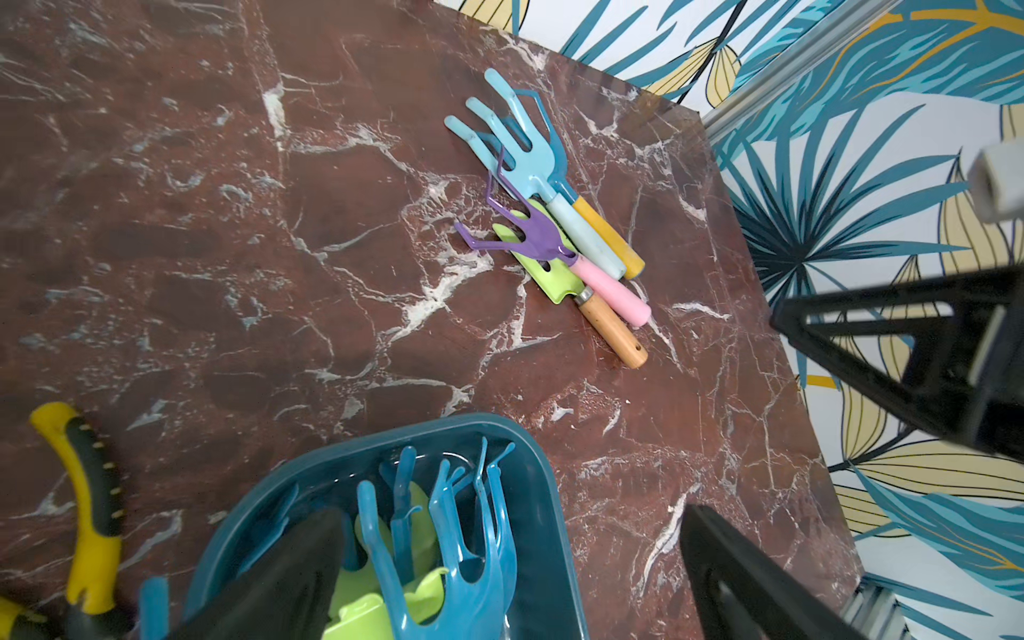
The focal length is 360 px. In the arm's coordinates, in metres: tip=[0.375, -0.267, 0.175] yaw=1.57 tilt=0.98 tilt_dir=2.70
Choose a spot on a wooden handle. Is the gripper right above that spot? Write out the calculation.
Wooden handle: at (609, 325)
Going straight down, the gripper lands at: (394, 497)
Error right in the image ≈ 0.191 m
Error up in the image ≈ 0.131 m
Image right, in the arm's axes = (cos(yaw), sin(yaw)) = (cos(1.57), sin(1.57)) = (0.001, 1.000)
Image up, in the arm's axes = (-sin(yaw), cos(yaw)) = (-1.000, 0.001)
Move = error right × image right + error up × image up = 0.191 × (0.001, 1.000) + 0.131 × (-1.000, 0.001) = (-0.131, 0.191) m
Target = tip + move = (0.375, -0.267) + (-0.131, 0.191) = (0.244, -0.076) m
Distance to move = √((-0.131)² + 0.191²) = 0.232 m
Lined up (within 0.02 m)? 0.232 ≥ 0.02, so no
